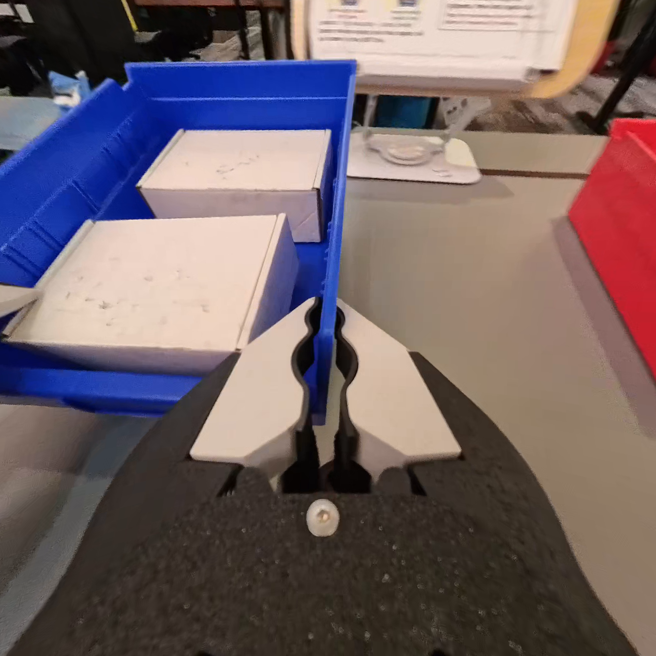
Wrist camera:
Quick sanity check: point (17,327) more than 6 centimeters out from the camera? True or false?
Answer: True.
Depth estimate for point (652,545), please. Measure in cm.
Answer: Around 16.8 centimeters.
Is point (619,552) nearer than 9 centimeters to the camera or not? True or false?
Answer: False.
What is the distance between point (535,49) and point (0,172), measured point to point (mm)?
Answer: Around 494 millimeters.
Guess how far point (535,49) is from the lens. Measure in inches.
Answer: Around 11.9 inches.
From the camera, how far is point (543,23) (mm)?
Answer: Around 296 millimeters.
